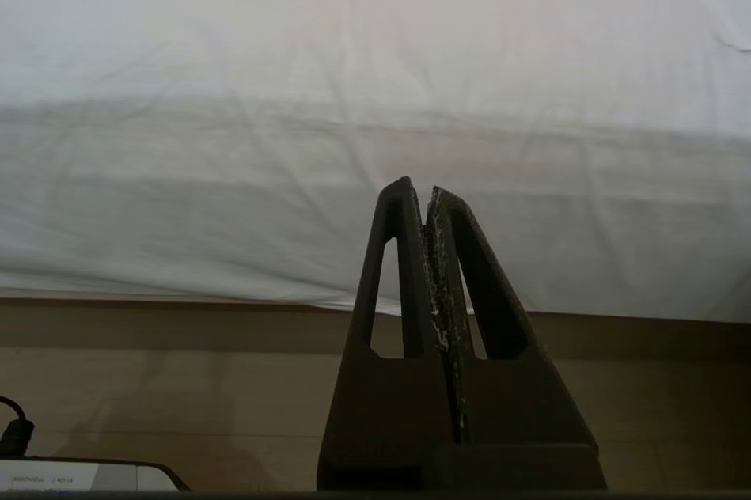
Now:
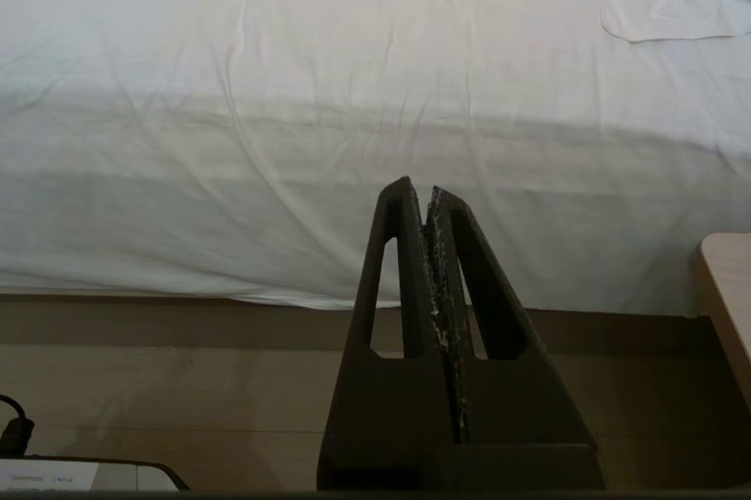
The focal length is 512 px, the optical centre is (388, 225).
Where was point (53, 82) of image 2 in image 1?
[163, 89]
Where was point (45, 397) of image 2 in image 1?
[98, 402]
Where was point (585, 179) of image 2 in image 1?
[695, 187]
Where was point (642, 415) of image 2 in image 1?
[698, 422]
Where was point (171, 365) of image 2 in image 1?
[223, 370]
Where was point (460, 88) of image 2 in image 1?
[577, 96]
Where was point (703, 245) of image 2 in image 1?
out of view
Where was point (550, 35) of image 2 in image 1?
[661, 44]
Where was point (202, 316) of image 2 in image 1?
[251, 320]
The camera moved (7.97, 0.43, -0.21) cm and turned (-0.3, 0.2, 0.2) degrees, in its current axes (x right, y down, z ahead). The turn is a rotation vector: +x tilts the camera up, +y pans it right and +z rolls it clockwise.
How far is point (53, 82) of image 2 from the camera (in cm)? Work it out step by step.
In image 1: (163, 89)
Lens distortion: small
Corrected for the turn = (163, 89) rotated by (0.3, -0.2, -0.2) degrees = (160, 87)
Disparity in x = 160 - 53 = 107 px
Pixels from centre = 160 - 388 = -228 px
Depth = (focal length · move right - pixels from centre · move ahead) / disparity = (512 · 7.97 - (-228) · (-0.21)) / 107 = (4080.64 - 47.88) / 107 = 4032.76 / 107 = 37.7 cm
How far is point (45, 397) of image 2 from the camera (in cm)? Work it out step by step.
In image 1: (98, 402)
Lens distortion: small
Corrected for the turn = (98, 402) rotated by (0.3, -0.2, -0.2) degrees = (97, 400)
Disparity in x = 97 - 45 = 52 px
Pixels from centre = 97 - 388 = -291 px
Depth = (focal length · move right - pixels from centre · move ahead) / disparity = (512 · 7.97 - (-291) · (-0.21)) / 52 = (4080.64 - 61.11) / 52 = 4019.53 / 52 = 77.3 cm
